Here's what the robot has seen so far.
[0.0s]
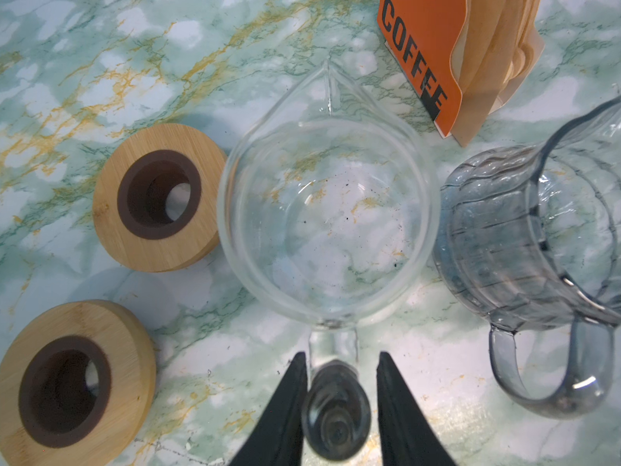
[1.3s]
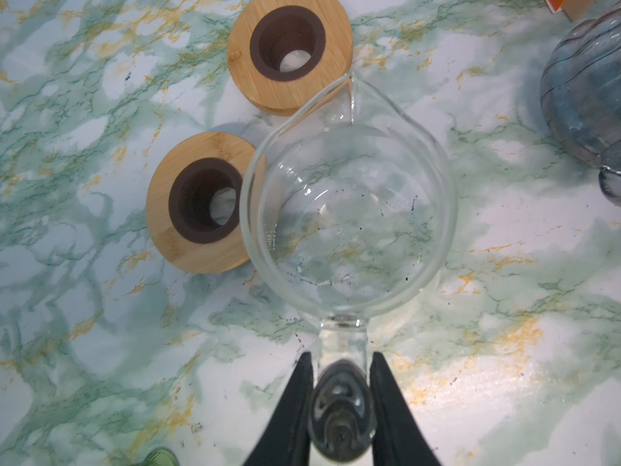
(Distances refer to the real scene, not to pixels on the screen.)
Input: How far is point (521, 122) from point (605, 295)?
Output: 12.6 centimetres
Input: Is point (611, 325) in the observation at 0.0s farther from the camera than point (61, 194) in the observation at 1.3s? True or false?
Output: false
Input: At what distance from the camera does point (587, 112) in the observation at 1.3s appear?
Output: 13.7 centimetres
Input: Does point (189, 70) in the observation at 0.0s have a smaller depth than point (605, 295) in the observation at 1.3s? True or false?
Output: false
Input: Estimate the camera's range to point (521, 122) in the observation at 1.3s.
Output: 17.6 centimetres
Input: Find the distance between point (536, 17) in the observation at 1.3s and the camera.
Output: 17.8 centimetres
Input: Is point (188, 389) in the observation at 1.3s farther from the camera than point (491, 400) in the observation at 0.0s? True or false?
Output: true
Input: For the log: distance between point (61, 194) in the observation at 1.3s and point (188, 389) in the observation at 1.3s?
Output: 20.5 centimetres
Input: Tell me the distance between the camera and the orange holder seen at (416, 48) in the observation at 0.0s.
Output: 17.0 centimetres
